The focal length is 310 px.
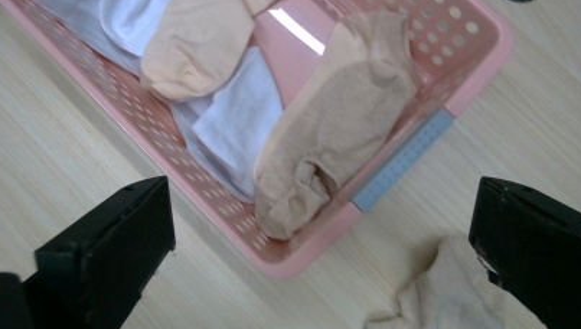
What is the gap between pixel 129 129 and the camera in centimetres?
18.7

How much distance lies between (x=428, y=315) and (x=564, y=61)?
249 millimetres

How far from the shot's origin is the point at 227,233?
18.2 centimetres

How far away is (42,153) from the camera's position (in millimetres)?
273

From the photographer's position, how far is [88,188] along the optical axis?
26.9 cm

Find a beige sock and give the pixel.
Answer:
(342,124)

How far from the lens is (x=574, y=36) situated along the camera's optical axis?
0.273 meters

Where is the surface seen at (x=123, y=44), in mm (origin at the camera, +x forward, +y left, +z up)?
(264, 141, 101)

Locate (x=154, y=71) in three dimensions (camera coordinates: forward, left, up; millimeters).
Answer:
(252, 109, 75)

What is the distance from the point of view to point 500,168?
0.867 ft

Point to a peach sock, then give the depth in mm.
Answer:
(198,44), 252 mm

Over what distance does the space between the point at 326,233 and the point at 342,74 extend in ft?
0.476

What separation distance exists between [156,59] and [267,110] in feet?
0.322

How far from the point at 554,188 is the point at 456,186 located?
0.084 metres

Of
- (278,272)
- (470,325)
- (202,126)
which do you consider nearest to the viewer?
(278,272)

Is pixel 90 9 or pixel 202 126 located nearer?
pixel 202 126

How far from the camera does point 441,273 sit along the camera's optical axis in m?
0.237

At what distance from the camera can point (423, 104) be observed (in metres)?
0.232
